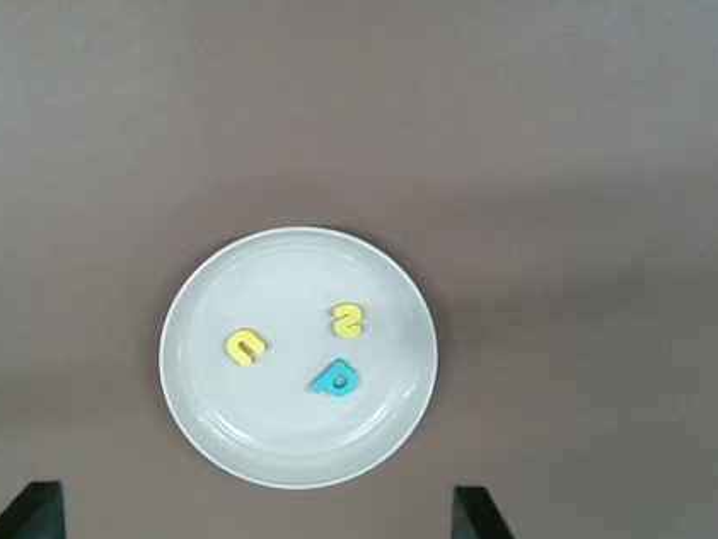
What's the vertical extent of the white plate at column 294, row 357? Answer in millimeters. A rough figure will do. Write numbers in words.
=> eighteen millimetres
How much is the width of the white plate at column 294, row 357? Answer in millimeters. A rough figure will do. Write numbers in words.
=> one hundred ninety-eight millimetres
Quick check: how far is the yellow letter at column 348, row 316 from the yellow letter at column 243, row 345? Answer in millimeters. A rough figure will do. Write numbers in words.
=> eighty-one millimetres
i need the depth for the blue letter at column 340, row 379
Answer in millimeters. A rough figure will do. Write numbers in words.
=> four hundred ninety-four millimetres
